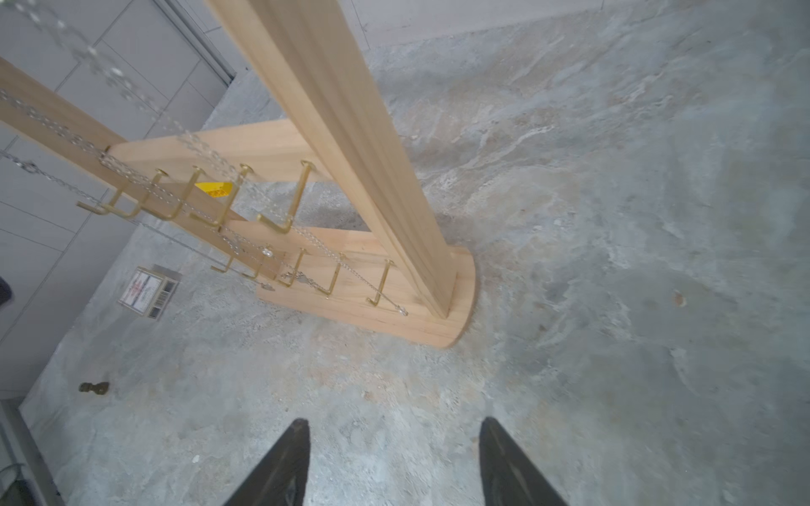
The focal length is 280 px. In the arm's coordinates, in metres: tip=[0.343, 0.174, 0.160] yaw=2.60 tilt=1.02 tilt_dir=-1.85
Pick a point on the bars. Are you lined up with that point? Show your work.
Bars: at (78, 142)
Spot straight below the gripper: (470, 433)
Error right in the picture ≈ -0.189 m
Error up in the picture ≈ 0.149 m
Picture right, in the arm's axes = (cos(yaw), sin(yaw)) = (cos(2.60), sin(2.60)) = (-0.857, 0.516)
Picture up, in the arm's axes = (-sin(yaw), cos(yaw)) = (-0.516, -0.857)
Move = error right * picture right + error up * picture up = -0.189 * (-0.857, 0.516) + 0.149 * (-0.516, -0.857) = (0.085, -0.225) m
Target = tip + move = (0.343, 0.174) + (0.085, -0.225) = (0.428, -0.051) m
Length of the move = sqrt(0.085^2 + (-0.225)^2) = 0.241 m
Lined up (within 0.02 m)? 0.241 >= 0.02, so no
